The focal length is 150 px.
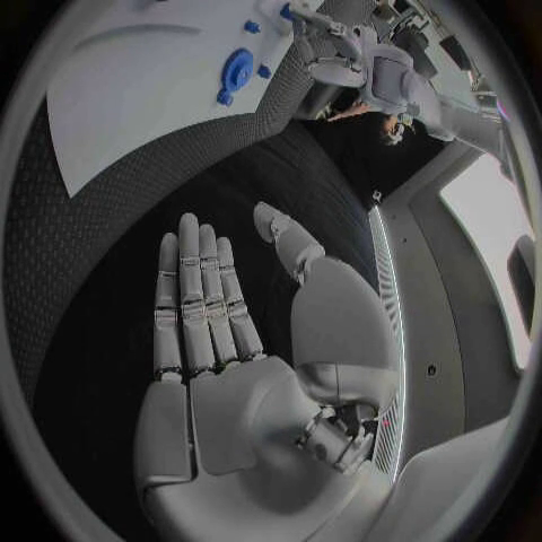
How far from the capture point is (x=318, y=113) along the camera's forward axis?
50.71 inches

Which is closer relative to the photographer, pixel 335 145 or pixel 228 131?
pixel 228 131

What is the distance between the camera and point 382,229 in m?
2.175

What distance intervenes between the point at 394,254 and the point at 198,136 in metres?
2.606

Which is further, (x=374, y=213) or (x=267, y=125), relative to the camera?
(x=374, y=213)

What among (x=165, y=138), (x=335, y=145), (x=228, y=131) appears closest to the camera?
(x=165, y=138)

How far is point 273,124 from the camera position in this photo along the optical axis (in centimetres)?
49.6

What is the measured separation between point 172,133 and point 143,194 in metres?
0.086

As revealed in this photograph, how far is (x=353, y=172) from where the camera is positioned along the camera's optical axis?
2.340m

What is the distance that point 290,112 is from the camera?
533 millimetres

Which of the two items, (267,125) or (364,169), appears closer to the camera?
(267,125)

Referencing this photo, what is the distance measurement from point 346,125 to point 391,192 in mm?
1359

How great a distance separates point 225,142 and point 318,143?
269.1 cm

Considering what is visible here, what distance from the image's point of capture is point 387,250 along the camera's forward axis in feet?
6.365

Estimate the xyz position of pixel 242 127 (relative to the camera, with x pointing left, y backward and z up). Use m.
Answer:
(0.061, -0.319, 0.292)

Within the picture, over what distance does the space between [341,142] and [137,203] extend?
10.062 feet

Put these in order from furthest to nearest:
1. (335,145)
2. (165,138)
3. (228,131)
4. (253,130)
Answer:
(335,145) > (253,130) > (228,131) > (165,138)

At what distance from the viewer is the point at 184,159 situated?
0.726 ft

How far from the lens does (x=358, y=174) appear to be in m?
2.335

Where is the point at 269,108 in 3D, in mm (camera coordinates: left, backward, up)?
(-9, -360, 389)

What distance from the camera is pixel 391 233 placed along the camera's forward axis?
2004 mm

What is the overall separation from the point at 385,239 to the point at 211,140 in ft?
9.083

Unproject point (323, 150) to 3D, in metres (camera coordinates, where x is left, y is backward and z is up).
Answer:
(-0.994, -2.228, 1.667)
